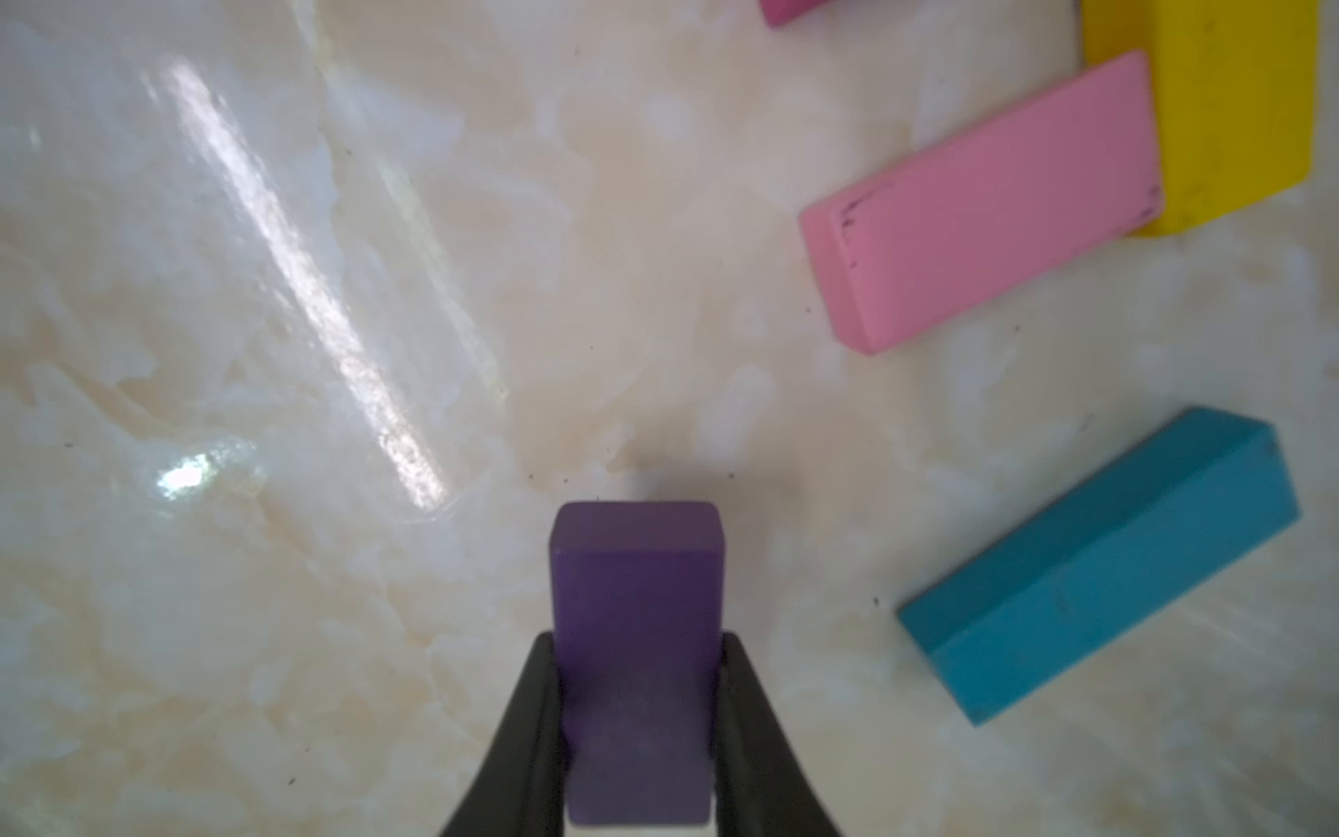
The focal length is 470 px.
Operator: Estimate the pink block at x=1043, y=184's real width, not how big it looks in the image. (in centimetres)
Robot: 3 cm.
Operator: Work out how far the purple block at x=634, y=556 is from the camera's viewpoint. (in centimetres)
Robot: 8 cm.
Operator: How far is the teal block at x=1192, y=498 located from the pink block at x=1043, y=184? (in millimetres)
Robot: 82 mm.
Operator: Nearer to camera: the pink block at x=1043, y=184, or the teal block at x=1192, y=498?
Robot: The pink block.
